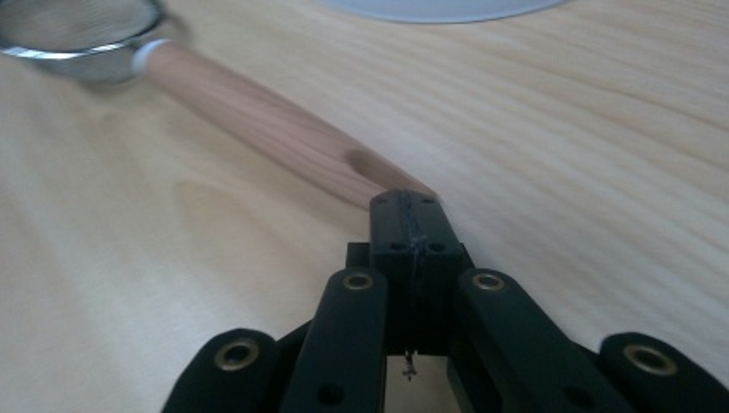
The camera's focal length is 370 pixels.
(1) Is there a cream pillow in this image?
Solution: No.
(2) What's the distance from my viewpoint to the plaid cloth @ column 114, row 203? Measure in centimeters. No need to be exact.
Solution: No plaid cloth in view, so I can't say.
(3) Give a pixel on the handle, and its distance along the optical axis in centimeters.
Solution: column 284, row 136, 12 cm
